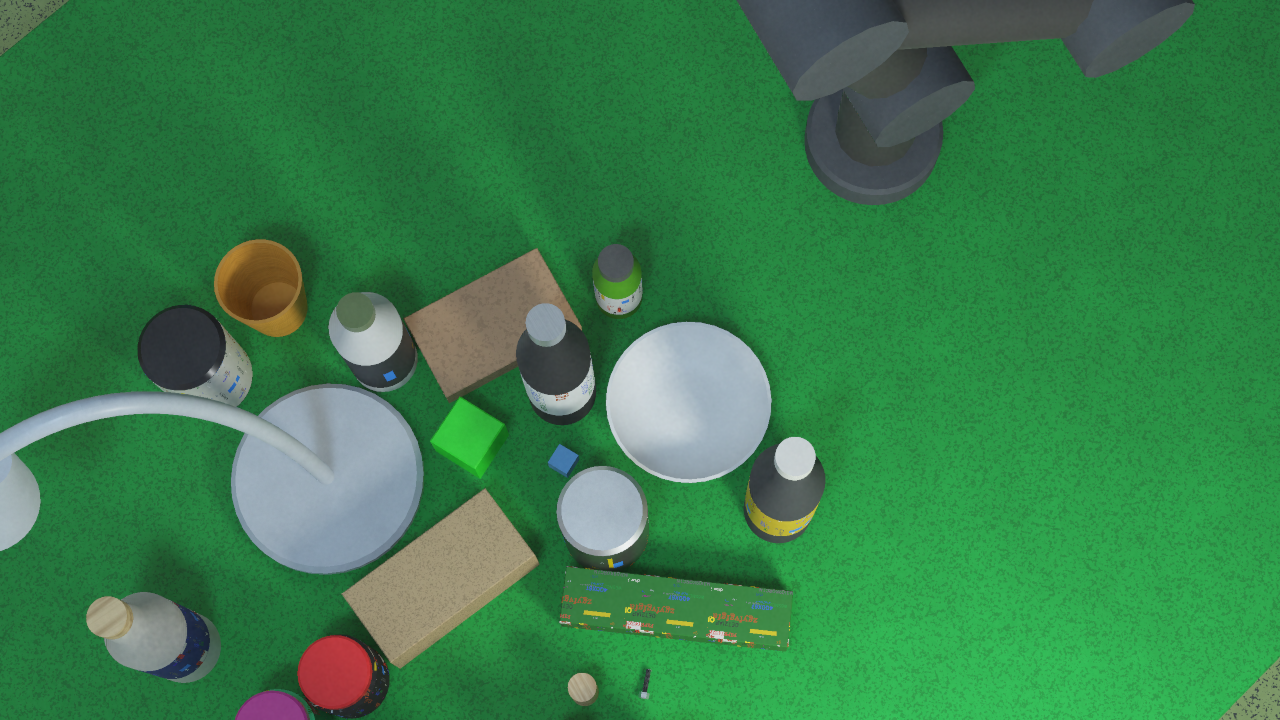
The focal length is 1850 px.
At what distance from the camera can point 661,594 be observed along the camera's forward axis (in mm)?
1552

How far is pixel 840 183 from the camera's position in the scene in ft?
5.400

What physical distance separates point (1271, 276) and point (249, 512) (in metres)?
0.926

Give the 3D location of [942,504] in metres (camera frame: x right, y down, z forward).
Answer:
(0.263, 0.125, 1.606)

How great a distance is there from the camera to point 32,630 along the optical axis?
1.591 m

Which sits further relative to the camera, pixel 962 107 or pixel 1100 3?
pixel 962 107

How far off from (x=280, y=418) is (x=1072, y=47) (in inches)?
28.96

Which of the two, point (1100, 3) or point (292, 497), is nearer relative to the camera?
point (1100, 3)

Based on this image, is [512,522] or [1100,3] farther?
[512,522]

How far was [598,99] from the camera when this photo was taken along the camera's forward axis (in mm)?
1704

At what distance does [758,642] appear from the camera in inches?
60.65

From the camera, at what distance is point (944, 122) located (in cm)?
169.3

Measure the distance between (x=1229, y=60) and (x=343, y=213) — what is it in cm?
82.5

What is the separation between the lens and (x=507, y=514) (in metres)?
1.609

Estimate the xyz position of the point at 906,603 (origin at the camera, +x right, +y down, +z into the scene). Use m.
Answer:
(0.228, 0.209, 1.585)

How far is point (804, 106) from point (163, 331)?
0.608m

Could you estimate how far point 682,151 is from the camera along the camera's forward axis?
66.55 inches
